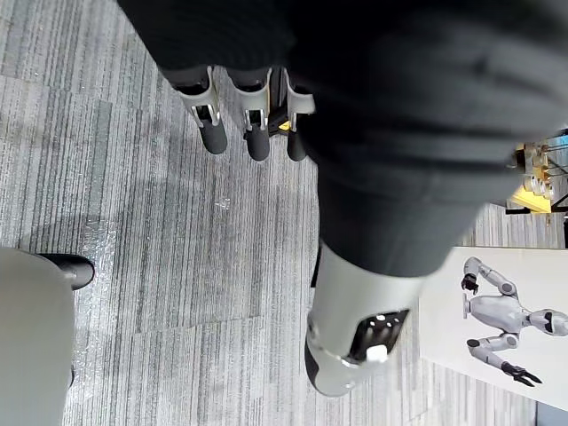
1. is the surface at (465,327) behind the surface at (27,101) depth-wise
Yes.
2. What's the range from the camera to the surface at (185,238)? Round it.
61 centimeters.
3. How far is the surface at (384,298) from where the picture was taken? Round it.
7 centimeters.
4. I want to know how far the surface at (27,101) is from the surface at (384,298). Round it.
70 centimeters.
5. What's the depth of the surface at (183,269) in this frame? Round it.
61 centimeters.
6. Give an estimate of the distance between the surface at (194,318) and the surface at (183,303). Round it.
4 centimeters.
